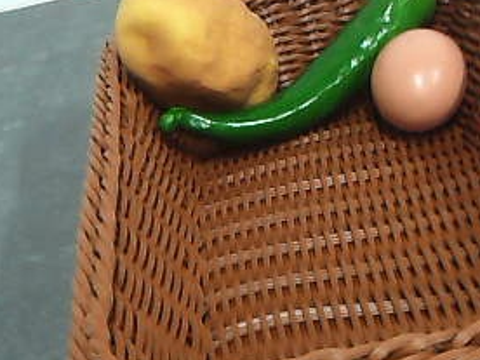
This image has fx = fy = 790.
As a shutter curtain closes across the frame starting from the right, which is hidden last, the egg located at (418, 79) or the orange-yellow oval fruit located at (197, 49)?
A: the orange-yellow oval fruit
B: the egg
A: the orange-yellow oval fruit
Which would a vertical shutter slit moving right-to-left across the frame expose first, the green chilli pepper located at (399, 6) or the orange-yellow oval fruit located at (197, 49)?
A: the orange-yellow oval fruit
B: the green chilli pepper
B: the green chilli pepper
